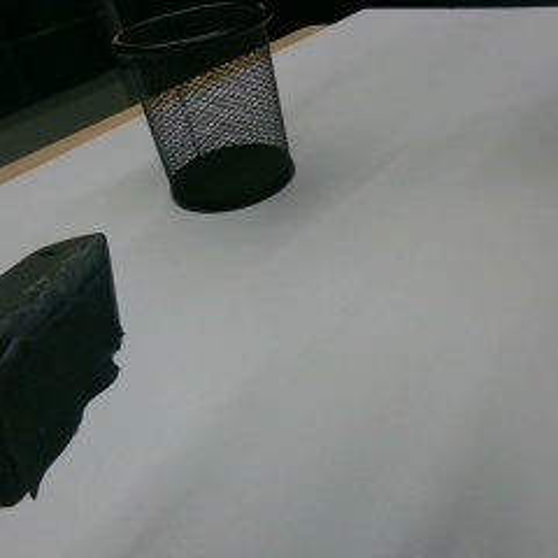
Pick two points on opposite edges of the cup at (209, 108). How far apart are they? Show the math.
True span ≈ 7.7 cm
Endpoints: (150, 128), (276, 86)
Span in pixels = √((276 - 150)² + (128 - 86)²) = 133 px
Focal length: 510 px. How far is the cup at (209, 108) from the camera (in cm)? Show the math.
Distance = focal length × true span / span in pixels = 510 × 7.7 / 133 = 29.5 cm
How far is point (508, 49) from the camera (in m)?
0.46
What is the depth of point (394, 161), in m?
0.33
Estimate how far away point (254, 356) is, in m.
0.21
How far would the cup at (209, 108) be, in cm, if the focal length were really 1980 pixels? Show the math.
Distance = focal length × true span / span in pixels = 1980 × 7.7 / 133 = 114.6 cm
